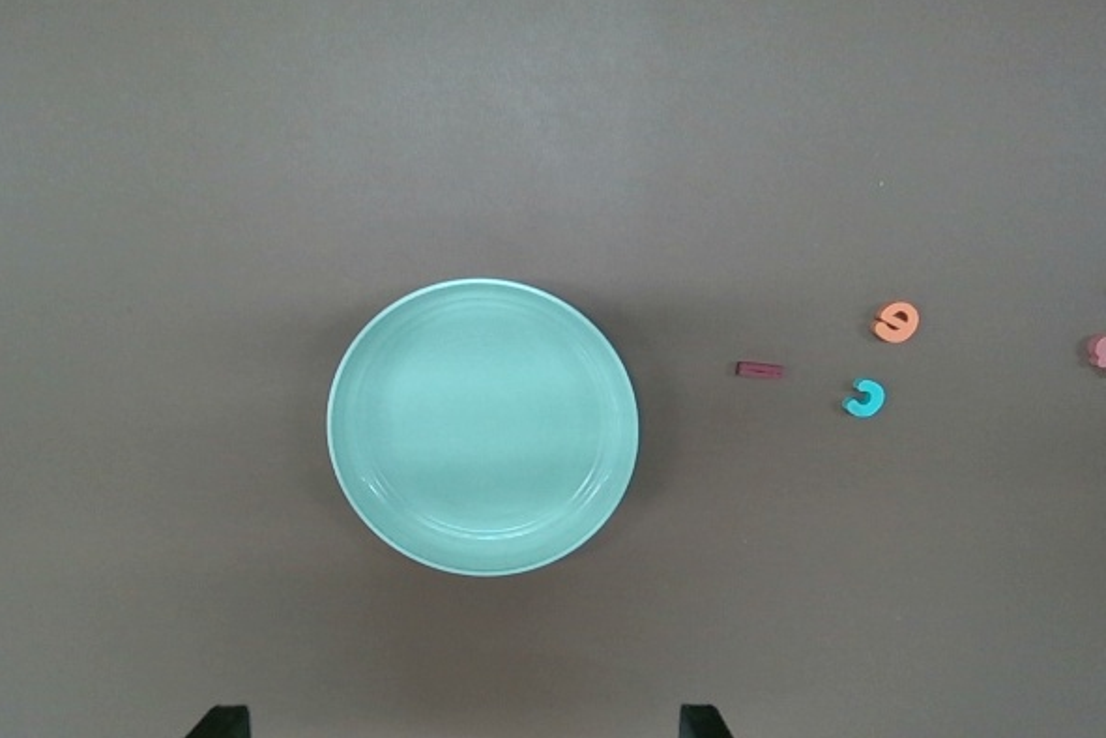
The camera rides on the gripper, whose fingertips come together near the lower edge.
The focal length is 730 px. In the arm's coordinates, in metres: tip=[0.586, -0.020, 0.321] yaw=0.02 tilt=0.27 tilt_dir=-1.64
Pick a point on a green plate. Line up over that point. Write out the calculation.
Green plate: pixel (483, 424)
Spot straight below the gripper: (507, 367)
Gap right in the picture ≈ -0.017 m
Gap up in the picture ≈ -0.038 m
Picture right, in the arm's axes = (cos(yaw), sin(yaw)) = (cos(0.02), sin(0.02)) = (1.000, 0.020)
Picture up, in the arm's axes = (-sin(yaw), cos(yaw)) = (-0.020, 1.000)
Move = gap right * picture right + gap up * picture up = -0.017 * (1.000, 0.020) + (-0.038) * (-0.020, 1.000) = (-0.016, -0.038) m
New position = tip + move = (0.586, -0.020) + (-0.016, -0.038) = (0.570, -0.058) m
Length of the move = sqrt((-0.016)^2 + (-0.038)^2) = 0.041 m
Lined up before moving (within 0.02 m)? 0.041 >= 0.02, so no
